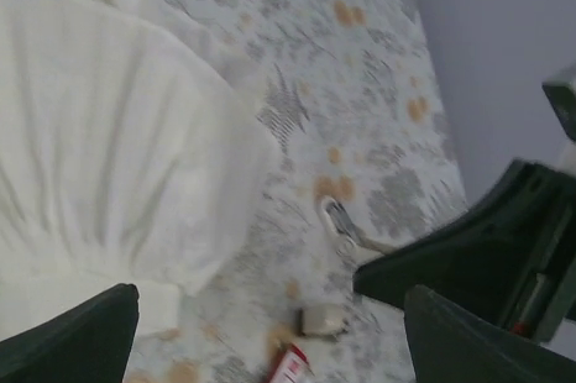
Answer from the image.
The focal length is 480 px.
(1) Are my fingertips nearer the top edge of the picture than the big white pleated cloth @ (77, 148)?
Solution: no
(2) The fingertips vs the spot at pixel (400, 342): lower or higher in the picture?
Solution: higher
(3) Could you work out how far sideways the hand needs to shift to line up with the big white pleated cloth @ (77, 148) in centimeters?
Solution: left 12.1
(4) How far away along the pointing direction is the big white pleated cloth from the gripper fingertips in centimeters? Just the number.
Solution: 14.7
